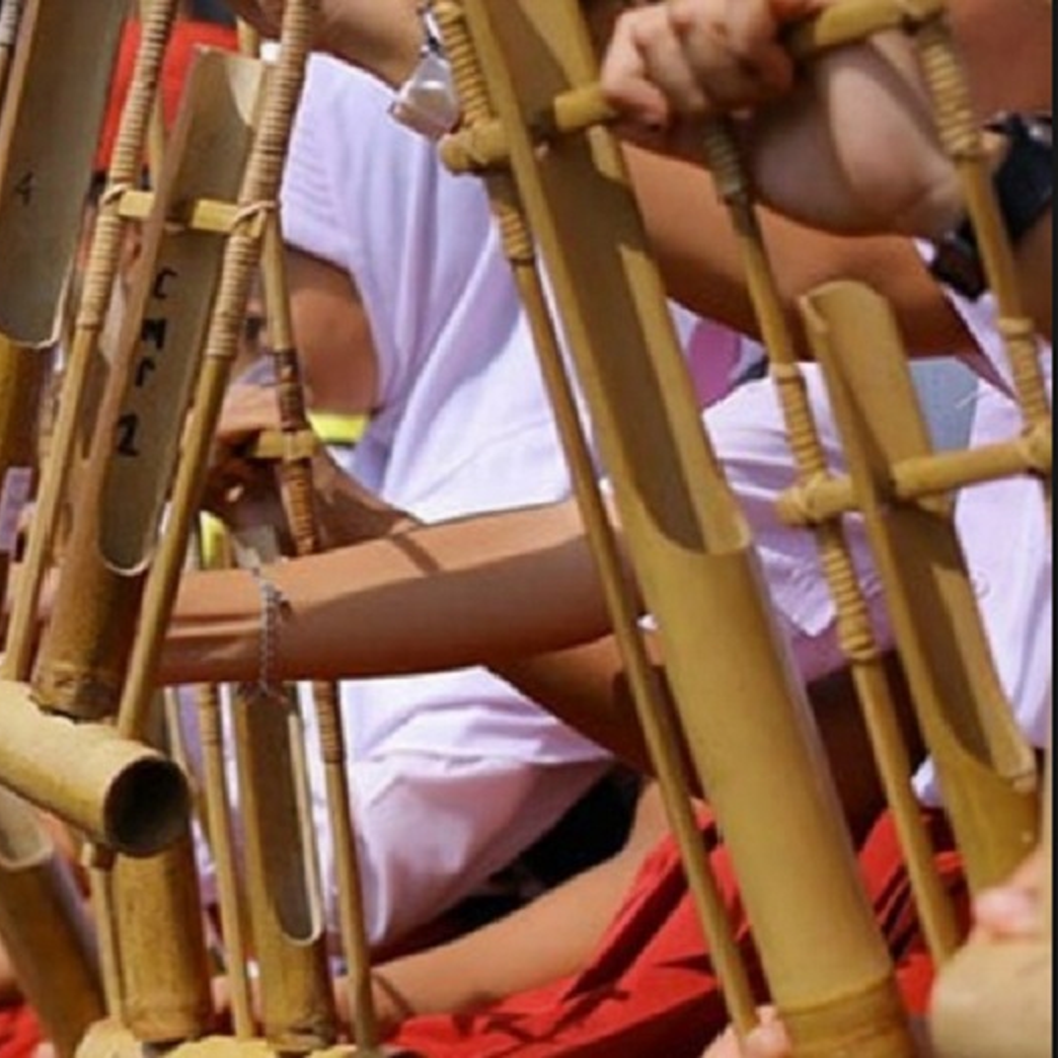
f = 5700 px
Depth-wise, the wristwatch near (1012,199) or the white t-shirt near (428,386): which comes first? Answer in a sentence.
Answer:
Comparing the wristwatch near (1012,199) with the white t-shirt near (428,386), the nearer to the camera is the wristwatch.
